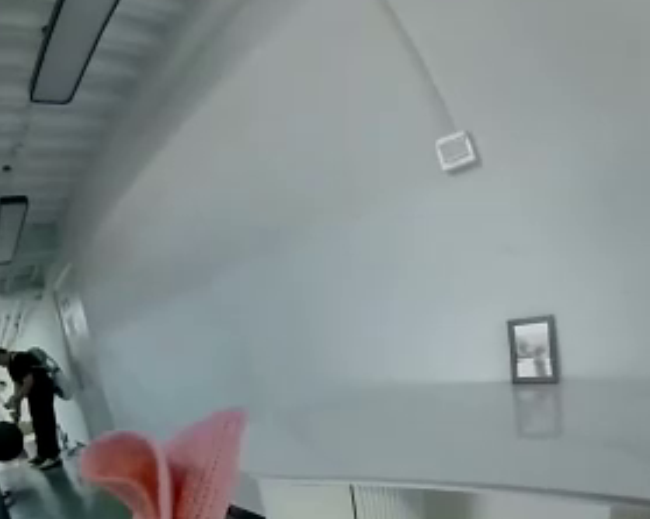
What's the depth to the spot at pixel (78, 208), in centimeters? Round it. 255 cm from the camera.
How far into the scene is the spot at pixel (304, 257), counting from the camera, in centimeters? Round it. Maybe 127 cm.
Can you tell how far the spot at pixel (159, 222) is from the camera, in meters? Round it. Depth: 1.80 m.
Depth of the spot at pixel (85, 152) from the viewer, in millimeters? About 2235 mm from the camera.
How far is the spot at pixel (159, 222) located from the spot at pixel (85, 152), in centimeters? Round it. Estimated: 112 cm.
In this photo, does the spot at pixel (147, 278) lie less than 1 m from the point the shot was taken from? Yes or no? No
